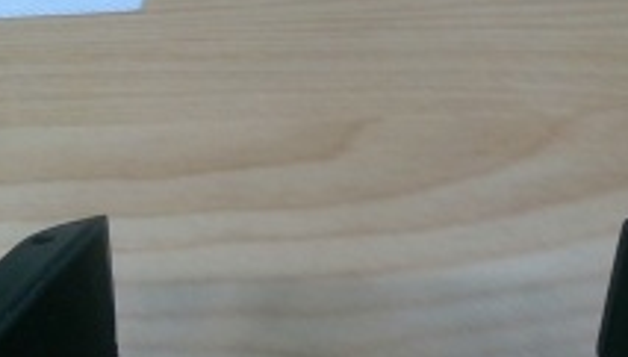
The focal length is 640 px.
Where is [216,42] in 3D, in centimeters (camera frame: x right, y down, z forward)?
(-2.9, -4.0, 19.2)

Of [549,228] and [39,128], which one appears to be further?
[39,128]

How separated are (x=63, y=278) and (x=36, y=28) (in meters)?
0.14

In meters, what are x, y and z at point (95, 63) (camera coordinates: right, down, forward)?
(-0.064, -0.034, 0.189)

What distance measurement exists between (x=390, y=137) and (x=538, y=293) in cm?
5.4

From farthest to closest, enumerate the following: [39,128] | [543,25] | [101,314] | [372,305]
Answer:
[543,25] > [39,128] > [372,305] > [101,314]

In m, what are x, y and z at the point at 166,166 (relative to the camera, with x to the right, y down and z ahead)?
(-0.038, -0.003, 0.164)

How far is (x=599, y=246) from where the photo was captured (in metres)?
0.15

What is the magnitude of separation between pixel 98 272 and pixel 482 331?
8.1cm

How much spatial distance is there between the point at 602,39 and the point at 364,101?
73 mm

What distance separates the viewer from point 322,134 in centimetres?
16.9

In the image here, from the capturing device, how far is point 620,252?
0.308 feet

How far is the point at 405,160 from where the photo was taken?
0.536 ft

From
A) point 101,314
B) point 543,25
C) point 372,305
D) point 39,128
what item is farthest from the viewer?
point 543,25

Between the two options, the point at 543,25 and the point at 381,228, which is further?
the point at 543,25

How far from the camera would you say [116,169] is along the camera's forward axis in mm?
164

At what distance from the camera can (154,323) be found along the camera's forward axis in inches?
5.39

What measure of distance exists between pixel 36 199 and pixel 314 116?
7.4cm

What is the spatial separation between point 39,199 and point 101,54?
2.09 inches

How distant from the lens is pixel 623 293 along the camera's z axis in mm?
93

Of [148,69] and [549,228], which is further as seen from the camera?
[148,69]

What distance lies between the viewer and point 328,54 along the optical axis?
0.19m

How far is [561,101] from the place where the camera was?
174 millimetres
